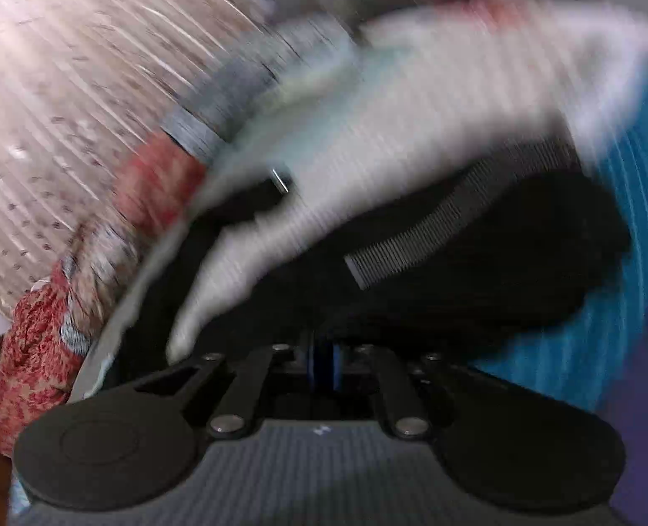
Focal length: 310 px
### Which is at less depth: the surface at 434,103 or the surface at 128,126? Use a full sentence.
For the surface at 434,103 versus the surface at 128,126, closer to the camera is the surface at 434,103.

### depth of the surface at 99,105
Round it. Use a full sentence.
As far as I can tell, the surface at 99,105 is 0.90 m from the camera.

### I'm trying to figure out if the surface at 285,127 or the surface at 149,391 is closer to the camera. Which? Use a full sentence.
Of the surface at 285,127 and the surface at 149,391, the shallower in depth is the surface at 149,391.

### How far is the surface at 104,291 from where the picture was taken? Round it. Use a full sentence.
Seen from the camera, the surface at 104,291 lies at a depth of 0.59 m.

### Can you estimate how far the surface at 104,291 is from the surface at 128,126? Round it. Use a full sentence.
The distance from the surface at 128,126 to the surface at 104,291 is 0.83 m.

